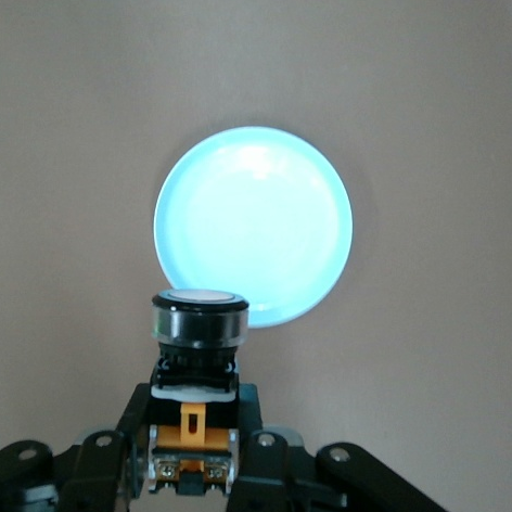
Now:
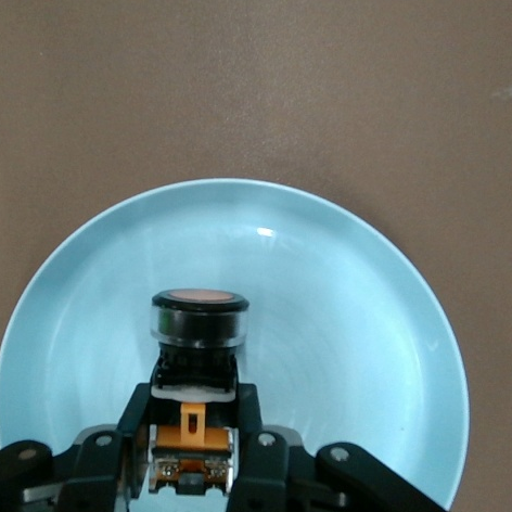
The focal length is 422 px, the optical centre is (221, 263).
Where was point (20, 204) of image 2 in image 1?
[143, 161]
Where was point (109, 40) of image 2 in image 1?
[168, 80]
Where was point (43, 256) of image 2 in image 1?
[158, 182]
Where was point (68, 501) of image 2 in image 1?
on the gripper
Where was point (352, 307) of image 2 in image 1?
[296, 174]
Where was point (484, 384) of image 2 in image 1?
[361, 196]
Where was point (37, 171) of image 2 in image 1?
[148, 145]
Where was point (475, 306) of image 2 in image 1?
[350, 163]
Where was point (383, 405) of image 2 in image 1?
[318, 213]
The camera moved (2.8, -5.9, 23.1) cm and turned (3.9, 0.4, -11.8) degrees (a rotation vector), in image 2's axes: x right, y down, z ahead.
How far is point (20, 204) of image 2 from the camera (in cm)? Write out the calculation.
Match in image 1: (143, 161)
Lens distortion: small
Without the rotation = (143, 161) rotated by (-3.9, -0.4, 11.8) degrees = (160, 177)
Parallax in x = 160 - 20 = 140 px
Pixels from centre = 160 - 221 = -61 px
Depth = (focal length * move right - pixels from centre * move ahead) / parallax = (422 * 2.8 - (-61) * 23.1) / 140 = (1181.6 - (-1409.1)) / 140 = 2590.7 / 140 = 18.5 cm
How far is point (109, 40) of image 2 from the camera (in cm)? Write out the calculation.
Match in image 1: (168, 80)
Lens distortion: small
Without the rotation = (168, 80) rotated by (-3.9, -0.4, 11.8) degrees = (201, 106)
Parallax in x = 201 - 109 = 92 px
Pixels from centre = 201 - 221 = -20 px
Depth = (focal length * move right - pixels from centre * move ahead) / parallax = (422 * 2.8 - (-20) * 23.1) / 92 = (1181.6 - (-462)) / 92 = 1643.6 / 92 = 17.9 cm
